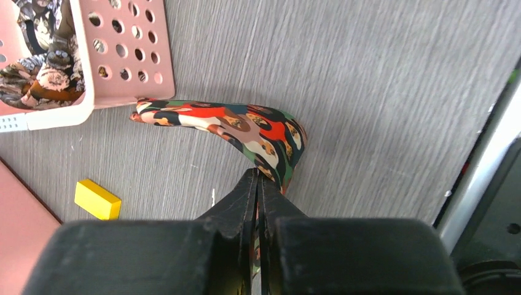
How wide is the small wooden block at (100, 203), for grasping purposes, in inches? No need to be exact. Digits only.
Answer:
1
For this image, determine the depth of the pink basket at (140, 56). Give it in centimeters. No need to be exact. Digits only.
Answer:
19
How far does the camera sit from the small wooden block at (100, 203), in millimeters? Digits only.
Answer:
263
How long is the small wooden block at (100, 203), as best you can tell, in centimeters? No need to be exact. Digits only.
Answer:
5
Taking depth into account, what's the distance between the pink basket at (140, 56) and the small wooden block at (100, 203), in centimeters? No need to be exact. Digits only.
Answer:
16
